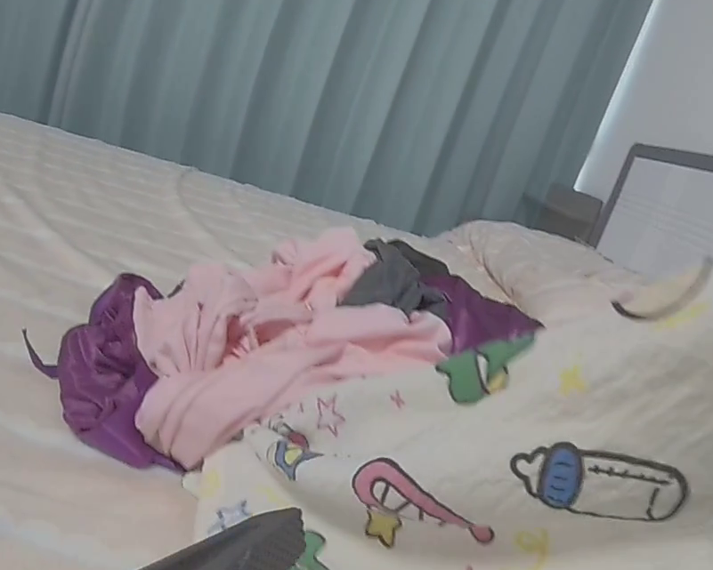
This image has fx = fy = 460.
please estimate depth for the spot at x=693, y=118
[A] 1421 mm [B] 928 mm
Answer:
B
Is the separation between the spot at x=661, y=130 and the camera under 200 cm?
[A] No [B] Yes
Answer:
B
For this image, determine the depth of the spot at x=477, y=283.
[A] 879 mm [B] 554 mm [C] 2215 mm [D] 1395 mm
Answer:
A
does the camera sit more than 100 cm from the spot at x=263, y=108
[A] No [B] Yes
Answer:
B
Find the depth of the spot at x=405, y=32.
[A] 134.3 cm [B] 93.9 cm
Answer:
A
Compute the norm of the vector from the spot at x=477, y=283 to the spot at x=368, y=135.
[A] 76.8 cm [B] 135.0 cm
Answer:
A
